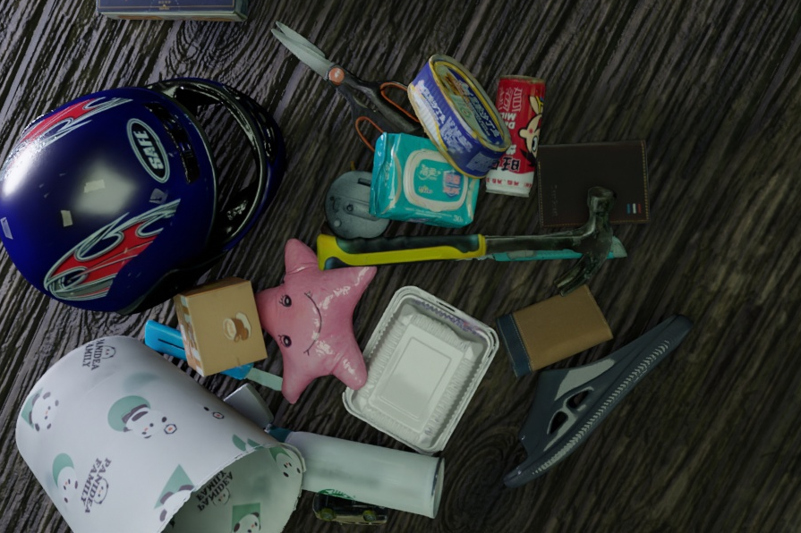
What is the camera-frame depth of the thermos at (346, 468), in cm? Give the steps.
Edge pixels: (268, 430), (444, 468)
True span across the line of sight ≈ 20.9 cm
Apparent span = √((444 − 268)² + (468 − 430)²) = 180 px
Focal length ≈ 820 px
Distance from the camera = focal length × true span ÷ apparent span = 820 × 20.9 ÷ 180 = 95.2 cm
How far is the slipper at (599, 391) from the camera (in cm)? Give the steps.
Edge pixels: (675, 315), (505, 486)
True span across the line of sight ≈ 26.5 cm
Apparent span = √((675 − 505)² + (486 − 315)²) = 241 px
Distance from the camera = focal length × true span ÷ apparent span = 820 × 26.5 ÷ 241 = 90.2 cm
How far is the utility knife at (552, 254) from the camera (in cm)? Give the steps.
Edge pixels: (479, 260), (624, 246)
True span across the line of sight ≈ 16.8 cm
Apparent span = √((624 − 479)² + (260 − 246)²) = 146 px
Distance from the camera = focal length × true span ÷ apparent span = 820 × 16.8 ÷ 146 = 94.4 cm
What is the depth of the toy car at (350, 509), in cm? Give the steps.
Edge pixels: (312, 504), (387, 520)
True span across the line of sight ≈ 9.1 cm
Apparent span = √((387 − 312)² + (520 − 504)²) = 77 px
Distance from the camera = focal length × true span ÷ apparent span = 820 × 9.1 ÷ 77 = 96.9 cm
